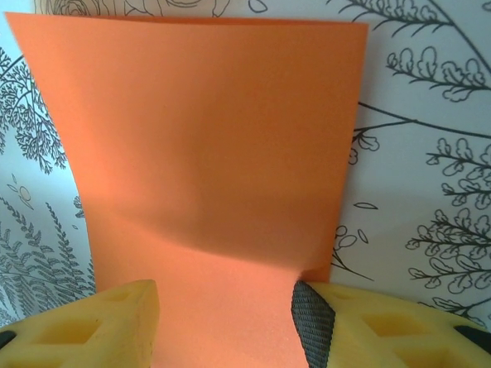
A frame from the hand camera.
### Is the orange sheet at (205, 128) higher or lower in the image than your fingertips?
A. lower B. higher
B

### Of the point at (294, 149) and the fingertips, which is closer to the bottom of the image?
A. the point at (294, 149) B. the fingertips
B

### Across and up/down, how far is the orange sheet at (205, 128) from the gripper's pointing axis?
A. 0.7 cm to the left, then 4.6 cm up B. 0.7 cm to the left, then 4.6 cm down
A

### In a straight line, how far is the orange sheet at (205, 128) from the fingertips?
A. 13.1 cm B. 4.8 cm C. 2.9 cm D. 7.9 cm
B

